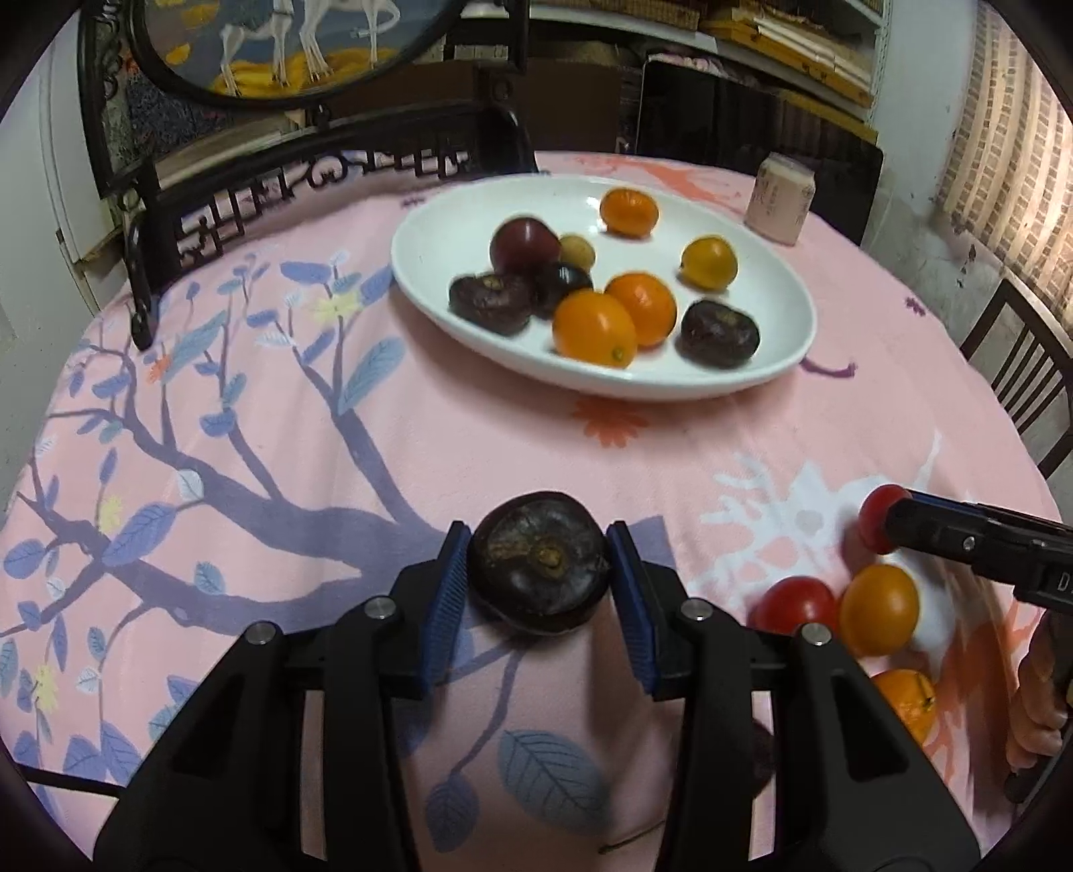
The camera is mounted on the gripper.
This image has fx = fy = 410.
Question: Set the gripper width for the dark mangosteen: how wide is it? (in inches)
Answer: ~1.6 inches.

Question: What is the depth value of the round counter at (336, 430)? (in inches)
Answer: ~6.3 inches.

Question: Can you tell how far the dark mangosteen is from the camera? (in inches)
Answer: ~4.1 inches.

Question: How far away does the white plate sit from the point where this was shot? (in inches)
Answer: ~5.8 inches.

